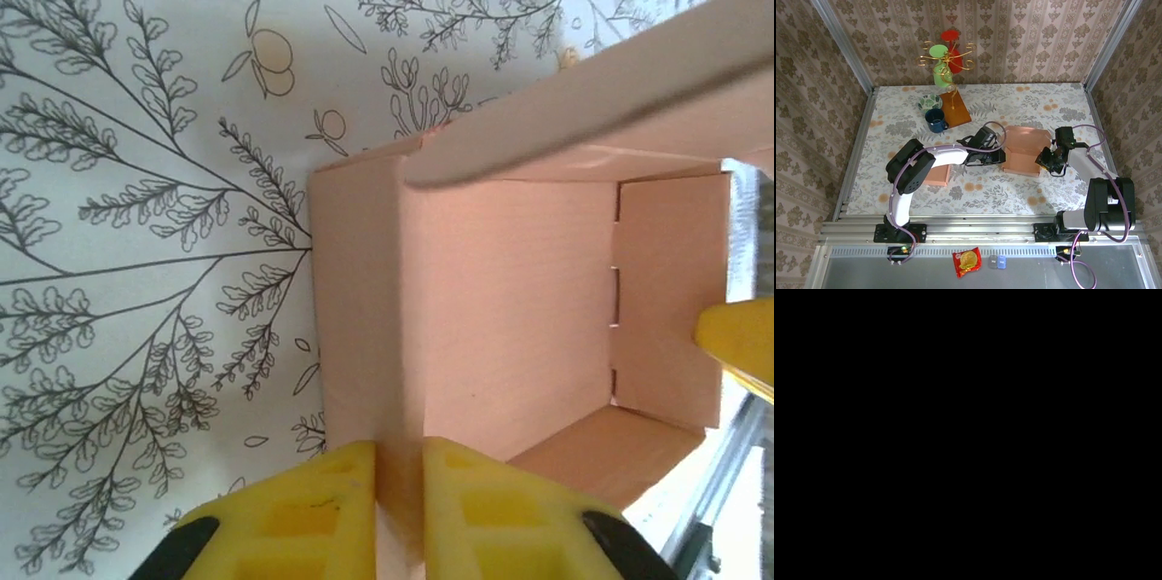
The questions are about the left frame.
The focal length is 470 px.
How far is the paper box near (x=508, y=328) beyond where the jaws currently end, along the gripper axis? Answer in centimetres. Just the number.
6.7
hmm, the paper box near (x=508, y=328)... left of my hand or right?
right
